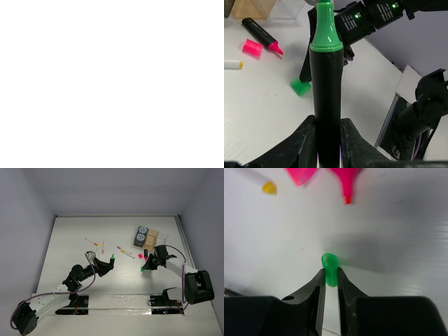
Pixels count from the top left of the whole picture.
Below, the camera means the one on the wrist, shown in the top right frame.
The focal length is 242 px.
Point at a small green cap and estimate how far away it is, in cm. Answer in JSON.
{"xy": [299, 85], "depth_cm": 42.7}
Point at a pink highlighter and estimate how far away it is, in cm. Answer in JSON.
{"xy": [260, 33], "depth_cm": 44.8}
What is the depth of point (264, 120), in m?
0.36
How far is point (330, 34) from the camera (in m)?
0.11
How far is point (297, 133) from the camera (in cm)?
10.9
